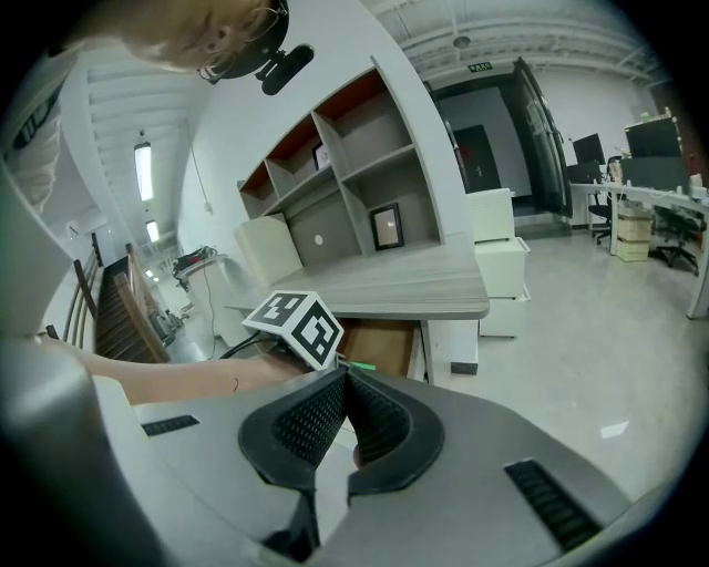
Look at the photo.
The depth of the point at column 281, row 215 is 77 cm.
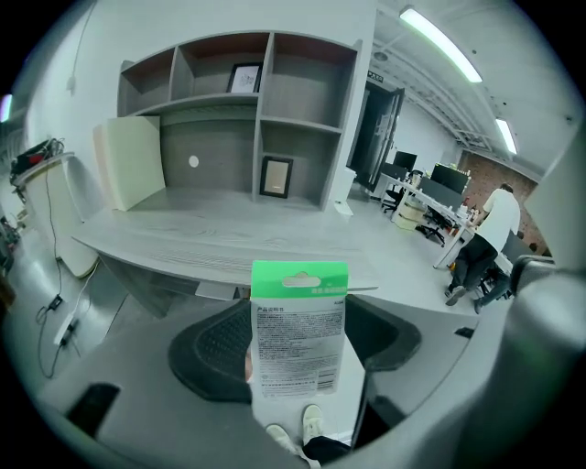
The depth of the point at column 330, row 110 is 38 cm.
